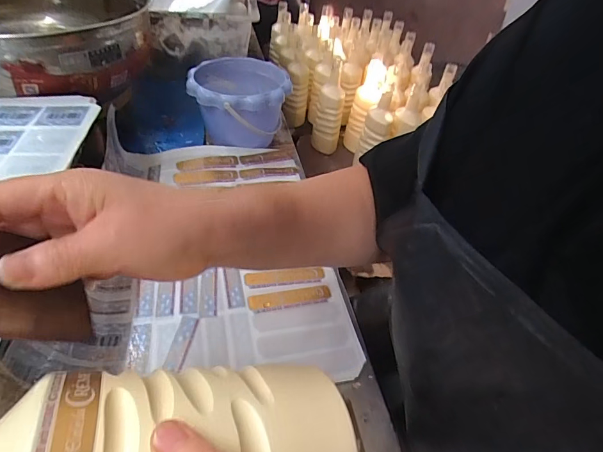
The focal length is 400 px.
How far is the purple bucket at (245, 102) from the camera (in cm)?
65.1
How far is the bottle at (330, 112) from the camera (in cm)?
115.6
